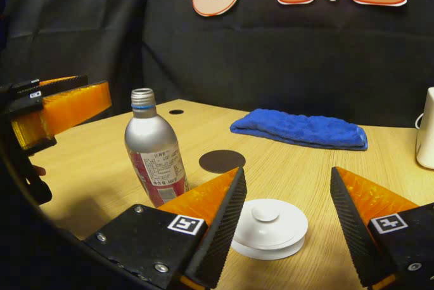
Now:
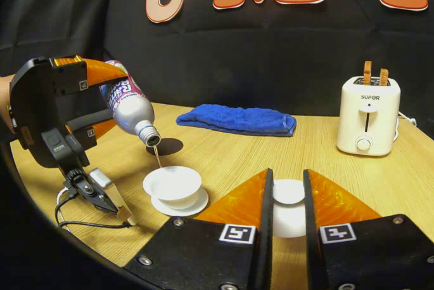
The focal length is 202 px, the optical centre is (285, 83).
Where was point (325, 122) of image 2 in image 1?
[393, 134]
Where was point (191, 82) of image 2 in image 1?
[245, 83]
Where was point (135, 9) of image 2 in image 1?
[179, 0]
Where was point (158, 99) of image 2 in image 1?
[204, 100]
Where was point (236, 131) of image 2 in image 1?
[305, 143]
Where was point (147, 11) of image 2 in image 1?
[195, 3]
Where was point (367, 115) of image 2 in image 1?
out of view
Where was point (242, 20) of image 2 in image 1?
[310, 19]
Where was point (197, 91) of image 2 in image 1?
[250, 94]
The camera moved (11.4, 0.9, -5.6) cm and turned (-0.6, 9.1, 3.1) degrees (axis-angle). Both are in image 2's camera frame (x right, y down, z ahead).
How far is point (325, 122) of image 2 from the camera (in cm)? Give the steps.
Same point in image 1: (393, 134)
Lens distortion: too large to triangulate
Depth by eye ≈ 60.6 cm
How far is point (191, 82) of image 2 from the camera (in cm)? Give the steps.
Same point in image 1: (245, 83)
Lens distortion: too large to triangulate
Depth by eye ≈ 70.3 cm
